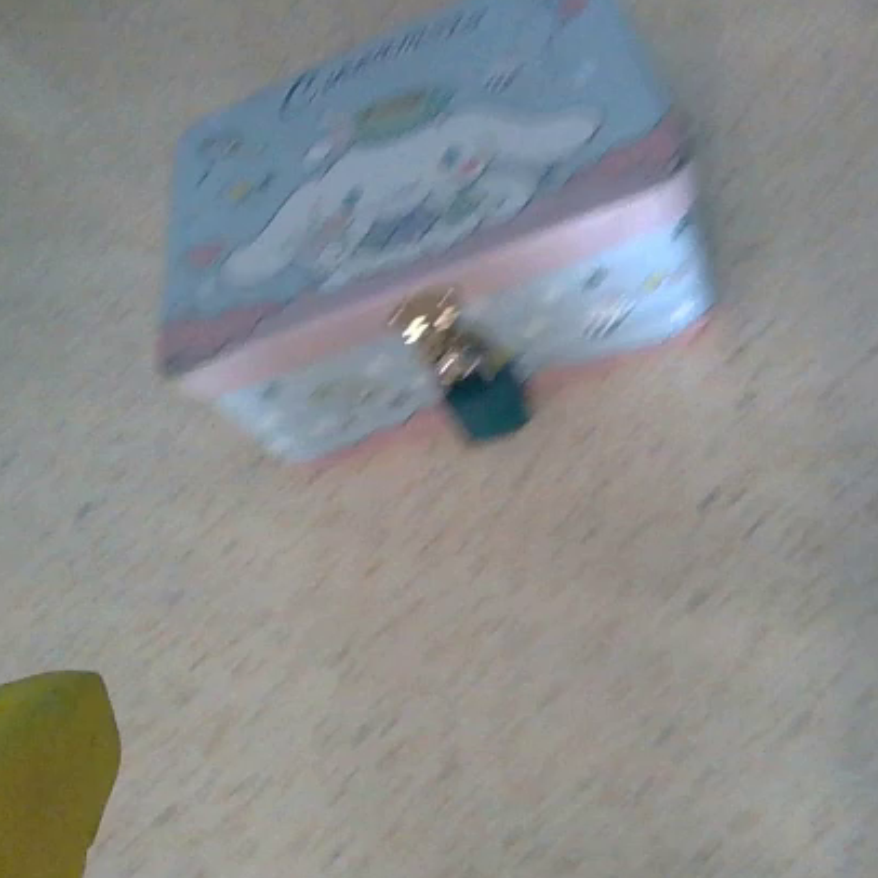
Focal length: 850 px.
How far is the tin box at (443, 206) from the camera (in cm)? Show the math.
True span: about 17.6 cm
Endpoints: (162, 301), (685, 126)
Apparent span = sqrt((685 - 162)^2 + (301 - 126)^2) = 552 px
Depth = focal length * true span / apparent span = 850 * 17.6 / 552 = 27.1 cm
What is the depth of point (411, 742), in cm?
25.4
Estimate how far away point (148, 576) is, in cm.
32.2
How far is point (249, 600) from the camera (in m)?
0.300
